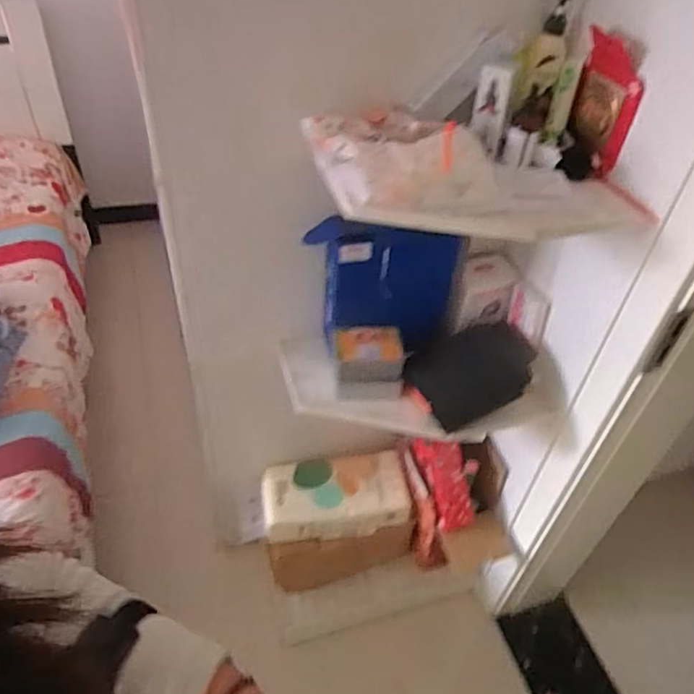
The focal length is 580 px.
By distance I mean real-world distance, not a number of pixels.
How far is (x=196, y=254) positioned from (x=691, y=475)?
1.688 metres

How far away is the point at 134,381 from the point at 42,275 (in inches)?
17.38

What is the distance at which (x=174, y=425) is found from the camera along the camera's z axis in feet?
6.393

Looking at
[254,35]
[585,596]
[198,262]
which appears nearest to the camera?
[254,35]

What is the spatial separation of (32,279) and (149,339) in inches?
15.29

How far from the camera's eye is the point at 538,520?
1223 millimetres

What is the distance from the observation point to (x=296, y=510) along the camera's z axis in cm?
134.0

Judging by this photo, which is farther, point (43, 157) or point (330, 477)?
point (43, 157)

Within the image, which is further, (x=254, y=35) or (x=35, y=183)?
(x=35, y=183)

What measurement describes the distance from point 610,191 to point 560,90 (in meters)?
0.189

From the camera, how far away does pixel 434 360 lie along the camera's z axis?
41.46 inches

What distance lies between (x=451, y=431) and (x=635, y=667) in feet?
3.676

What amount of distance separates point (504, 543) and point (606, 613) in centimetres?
69.2

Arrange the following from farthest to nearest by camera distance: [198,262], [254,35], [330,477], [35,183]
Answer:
[35,183]
[330,477]
[198,262]
[254,35]

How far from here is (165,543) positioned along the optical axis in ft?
5.638

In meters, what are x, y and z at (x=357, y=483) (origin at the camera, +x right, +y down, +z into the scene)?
(0.026, 0.329, 1.376)

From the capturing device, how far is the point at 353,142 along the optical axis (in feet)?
2.514

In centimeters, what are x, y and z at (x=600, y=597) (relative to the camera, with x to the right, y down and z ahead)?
(78.0, 77.1, 172.7)

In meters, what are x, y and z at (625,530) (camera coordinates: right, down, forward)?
(0.903, 0.594, 1.819)

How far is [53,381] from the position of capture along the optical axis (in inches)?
60.39

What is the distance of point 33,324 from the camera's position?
1668 millimetres

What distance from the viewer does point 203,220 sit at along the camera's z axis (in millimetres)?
1204

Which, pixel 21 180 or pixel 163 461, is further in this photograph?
pixel 21 180
